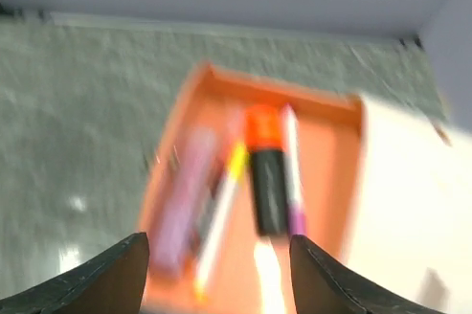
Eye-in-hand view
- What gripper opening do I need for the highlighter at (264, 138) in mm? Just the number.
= 26
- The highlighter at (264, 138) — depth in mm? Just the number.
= 298
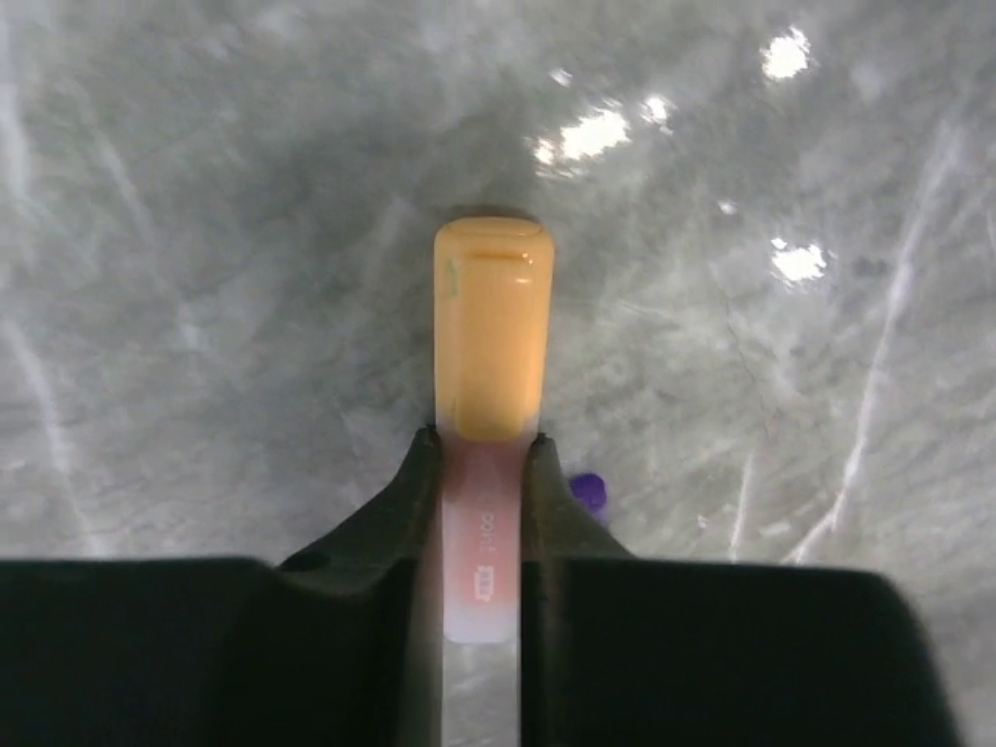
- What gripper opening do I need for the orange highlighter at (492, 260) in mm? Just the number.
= 21
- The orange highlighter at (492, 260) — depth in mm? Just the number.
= 115
